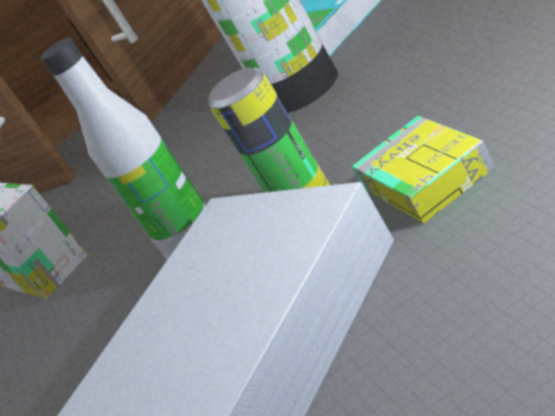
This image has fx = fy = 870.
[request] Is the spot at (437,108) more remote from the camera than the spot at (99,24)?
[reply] no
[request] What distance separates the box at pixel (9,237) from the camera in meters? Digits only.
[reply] 0.858
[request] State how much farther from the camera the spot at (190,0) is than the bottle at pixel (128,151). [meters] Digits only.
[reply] 0.469
